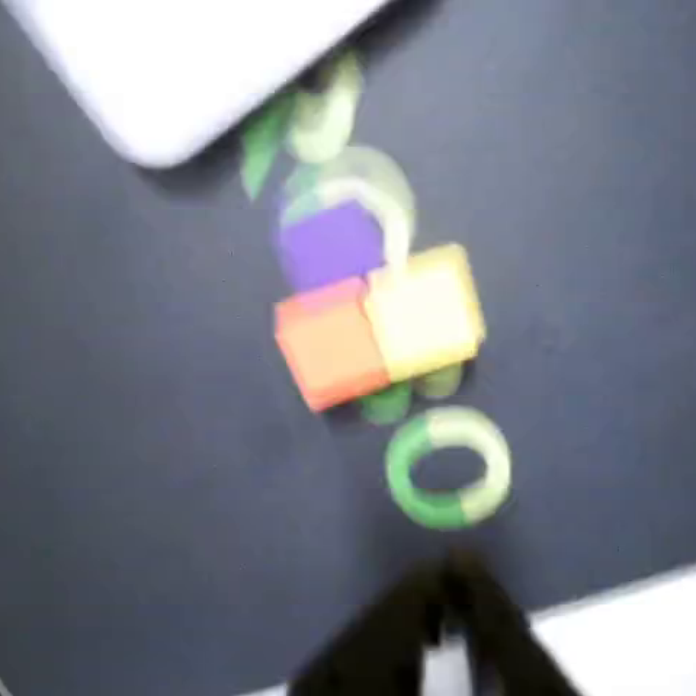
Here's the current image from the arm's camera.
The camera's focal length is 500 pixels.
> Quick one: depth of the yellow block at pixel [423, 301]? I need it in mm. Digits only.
125
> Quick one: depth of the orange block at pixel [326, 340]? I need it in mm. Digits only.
127
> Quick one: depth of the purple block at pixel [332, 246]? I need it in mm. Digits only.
145
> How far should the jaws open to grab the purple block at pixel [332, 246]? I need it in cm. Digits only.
2
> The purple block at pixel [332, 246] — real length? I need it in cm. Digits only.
3
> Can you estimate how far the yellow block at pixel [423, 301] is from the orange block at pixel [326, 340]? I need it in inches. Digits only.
1
